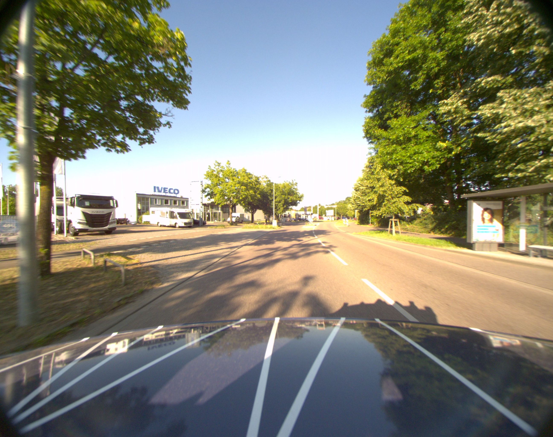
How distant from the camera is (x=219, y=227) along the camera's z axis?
2778 cm

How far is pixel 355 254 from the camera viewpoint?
8.96 meters

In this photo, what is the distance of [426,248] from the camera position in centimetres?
1001

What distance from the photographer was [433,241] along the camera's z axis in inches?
467

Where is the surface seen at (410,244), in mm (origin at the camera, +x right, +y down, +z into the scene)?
(7735, 1365, 11314)

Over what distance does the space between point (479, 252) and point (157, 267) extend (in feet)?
41.9

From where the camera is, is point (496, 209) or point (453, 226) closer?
point (496, 209)

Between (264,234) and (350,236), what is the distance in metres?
8.28

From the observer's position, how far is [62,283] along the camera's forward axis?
4670mm

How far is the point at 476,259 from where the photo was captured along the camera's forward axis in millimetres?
7380

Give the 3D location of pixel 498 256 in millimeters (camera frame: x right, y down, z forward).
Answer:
(9190, 1482, 8072)

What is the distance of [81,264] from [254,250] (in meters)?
6.59

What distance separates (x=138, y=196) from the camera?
1449 inches

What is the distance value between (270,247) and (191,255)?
4.17 meters

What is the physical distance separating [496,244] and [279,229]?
21.8 meters

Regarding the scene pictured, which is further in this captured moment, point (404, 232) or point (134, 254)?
point (404, 232)

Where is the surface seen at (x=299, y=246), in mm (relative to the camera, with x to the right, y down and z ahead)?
(1299, 1509, 11437)

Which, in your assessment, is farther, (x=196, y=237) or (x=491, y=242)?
(x=196, y=237)

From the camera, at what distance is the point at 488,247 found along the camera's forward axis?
8.27 m

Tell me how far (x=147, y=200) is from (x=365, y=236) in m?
41.2

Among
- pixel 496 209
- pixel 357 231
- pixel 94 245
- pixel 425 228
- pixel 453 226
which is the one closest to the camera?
pixel 496 209

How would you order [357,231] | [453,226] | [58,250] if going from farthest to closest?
1. [357,231]
2. [453,226]
3. [58,250]

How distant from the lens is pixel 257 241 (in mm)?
14210
